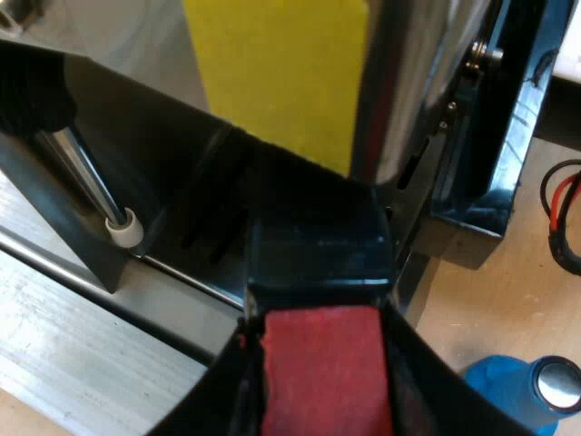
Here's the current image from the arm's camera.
Give the depth of the plain pale-brown wooden counter located at (480,310) relative to the camera. Measure in mm. No need to be exact. Tell me briefly.
Answer:
Roughly 312 millimetres from the viewpoint.
Give the depth of the spot at (198,269) relative to the camera. Measure in mm. No need to be exact. Tell me briefly.
Answer:
Roughly 260 millimetres from the viewpoint.
Give the depth of the spot at (132,332) relative to the camera. Measure in mm. No need to be exact. Tell me briefly.
Answer:
Roughly 251 millimetres from the viewpoint.
Give the depth of the spot at (375,341) relative to the camera. Measure in mm. No need to be exact. Tell me briefly.
Answer:
Roughly 92 millimetres from the viewpoint.
